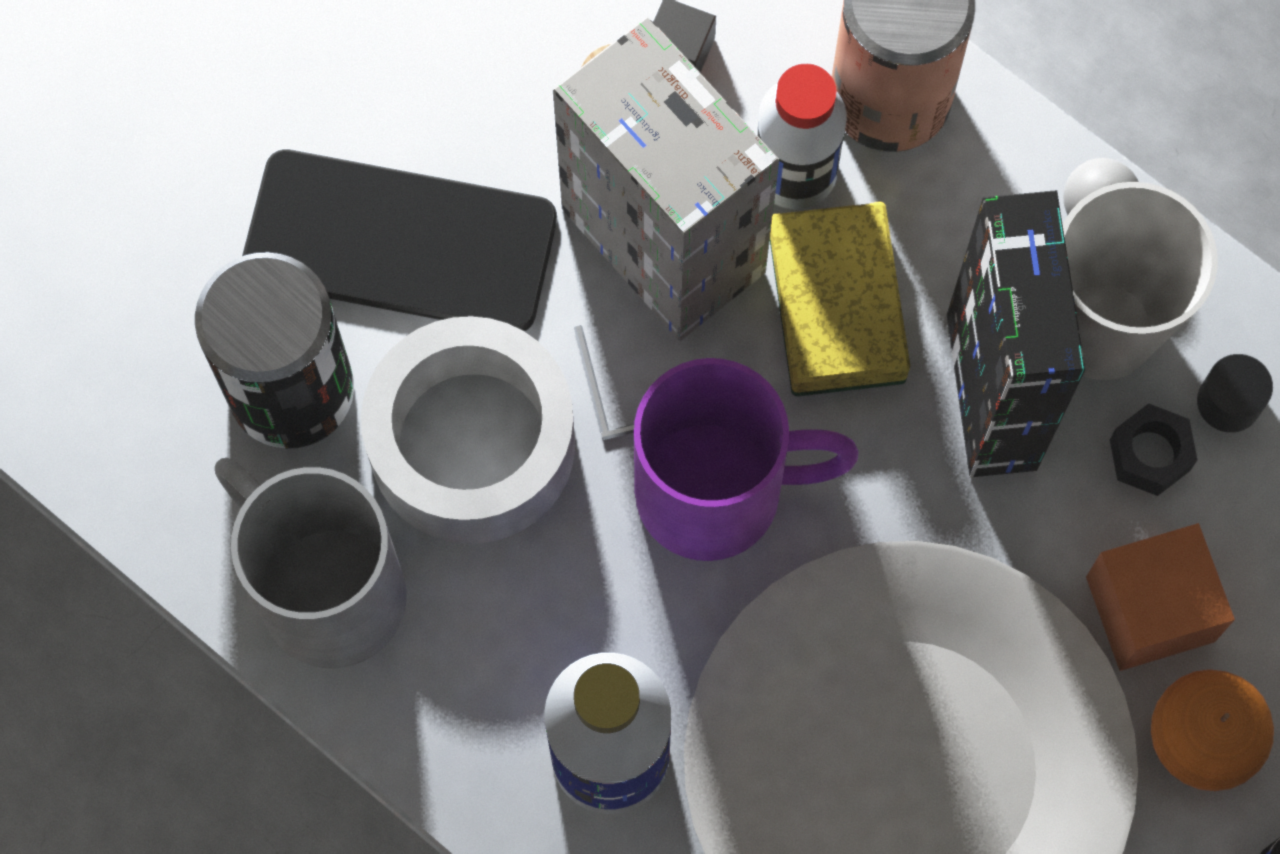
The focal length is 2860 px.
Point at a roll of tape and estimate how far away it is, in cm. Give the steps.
Position in the image: (447, 360)
Opposite edges: (444, 320), (495, 539)
Size in pixels = sqrt((495 - 444)^2 + (539 - 320)^2) = 225 px
Physical size ≈ 11.4 cm
Depth = focal length * physical size / size in pixels = 2860 * 11.4 / 225 = 144.9 cm
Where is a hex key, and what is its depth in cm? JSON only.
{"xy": [595, 390], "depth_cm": 148.9}
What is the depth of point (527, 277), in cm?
150.3
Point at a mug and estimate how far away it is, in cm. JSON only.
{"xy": [316, 562], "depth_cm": 146.3}
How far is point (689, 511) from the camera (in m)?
1.38
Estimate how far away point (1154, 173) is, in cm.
228.0
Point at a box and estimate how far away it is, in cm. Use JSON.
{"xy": [664, 177], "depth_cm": 135.6}
